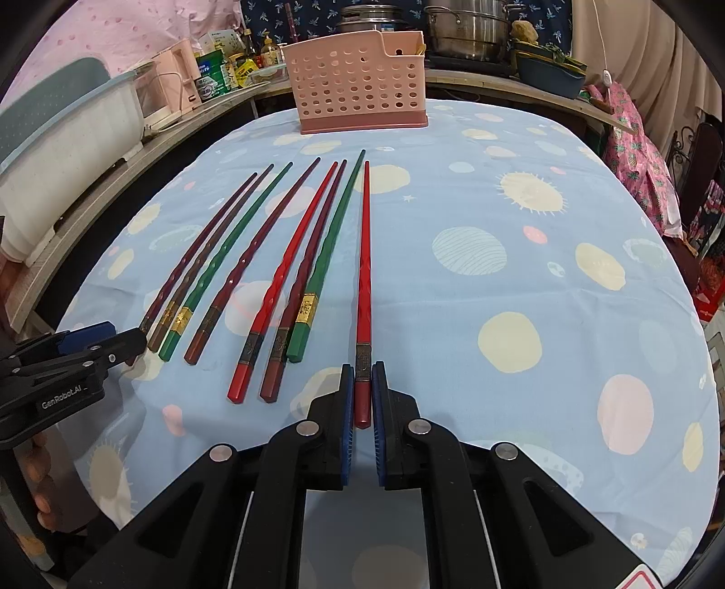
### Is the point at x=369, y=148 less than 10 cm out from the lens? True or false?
False

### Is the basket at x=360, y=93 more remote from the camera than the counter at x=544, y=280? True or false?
True

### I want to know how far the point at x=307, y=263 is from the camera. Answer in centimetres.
About 17.7 cm

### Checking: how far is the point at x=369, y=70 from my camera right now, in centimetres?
About 26.4 cm

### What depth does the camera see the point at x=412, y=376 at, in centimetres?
About 12.7 cm

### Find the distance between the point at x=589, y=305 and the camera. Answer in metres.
About 0.132 m

